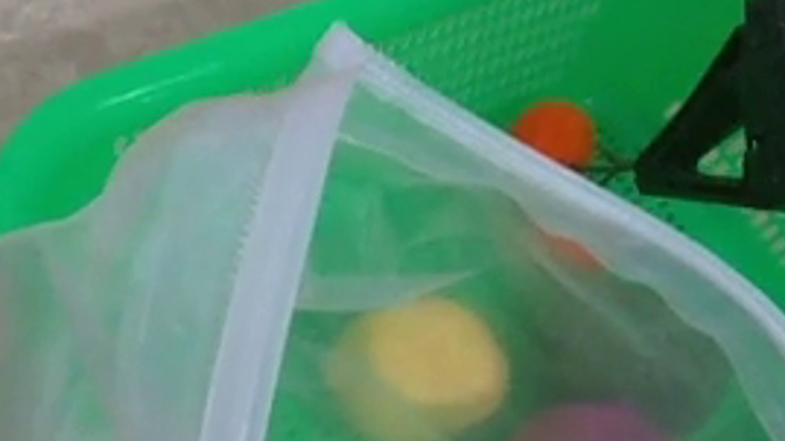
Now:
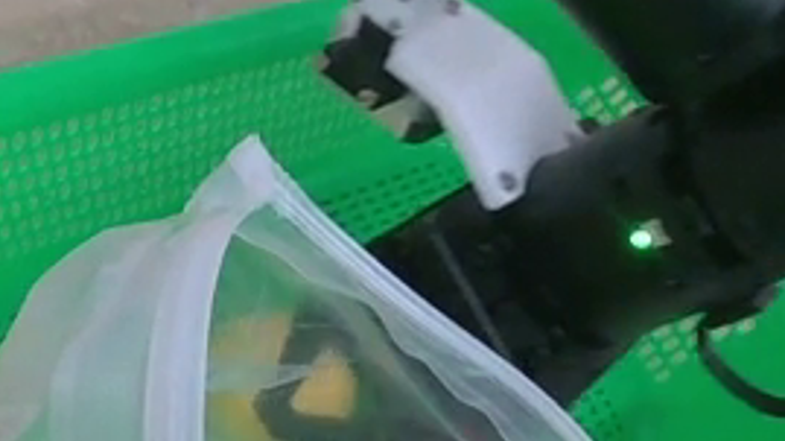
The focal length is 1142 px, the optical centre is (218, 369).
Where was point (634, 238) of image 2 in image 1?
moved
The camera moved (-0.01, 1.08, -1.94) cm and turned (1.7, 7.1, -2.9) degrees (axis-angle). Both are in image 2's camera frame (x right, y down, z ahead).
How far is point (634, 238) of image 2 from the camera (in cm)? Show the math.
Match in image 1: it moved, so can't triangulate
Estimated depth ≈ 28.9 cm
